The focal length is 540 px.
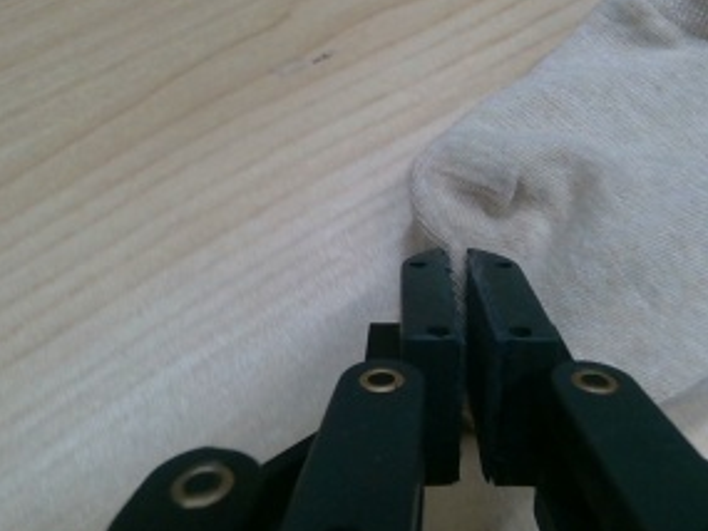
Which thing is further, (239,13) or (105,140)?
(239,13)

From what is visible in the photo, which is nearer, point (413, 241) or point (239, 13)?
point (413, 241)

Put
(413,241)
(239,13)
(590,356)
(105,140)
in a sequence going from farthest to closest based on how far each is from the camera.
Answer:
(239,13) > (105,140) > (413,241) > (590,356)

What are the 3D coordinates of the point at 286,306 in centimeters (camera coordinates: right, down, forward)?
(-1.4, 0.9, 12.1)

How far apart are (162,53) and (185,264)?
0.229 feet

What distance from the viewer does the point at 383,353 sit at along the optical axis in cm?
8.3

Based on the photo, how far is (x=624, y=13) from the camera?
0.155 meters

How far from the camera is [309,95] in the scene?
0.149 m

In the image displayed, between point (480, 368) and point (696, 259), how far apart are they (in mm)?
55

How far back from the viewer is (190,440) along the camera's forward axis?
0.108 meters

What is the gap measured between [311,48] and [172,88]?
0.040 meters

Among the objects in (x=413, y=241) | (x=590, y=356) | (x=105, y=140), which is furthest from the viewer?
(x=105, y=140)

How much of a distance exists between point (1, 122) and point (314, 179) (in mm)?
84

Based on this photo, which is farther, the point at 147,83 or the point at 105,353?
the point at 147,83

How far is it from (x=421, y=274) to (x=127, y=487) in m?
0.068

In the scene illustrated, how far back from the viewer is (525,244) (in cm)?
10.9

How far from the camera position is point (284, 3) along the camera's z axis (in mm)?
167

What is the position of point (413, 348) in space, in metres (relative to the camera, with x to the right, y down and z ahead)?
(0.009, 0.012, 0.076)

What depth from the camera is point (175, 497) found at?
0.190 ft

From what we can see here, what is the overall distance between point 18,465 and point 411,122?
0.115 metres

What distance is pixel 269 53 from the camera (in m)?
0.157

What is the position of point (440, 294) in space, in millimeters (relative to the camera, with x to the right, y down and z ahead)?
(14, 5, 88)

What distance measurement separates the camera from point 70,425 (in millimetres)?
111
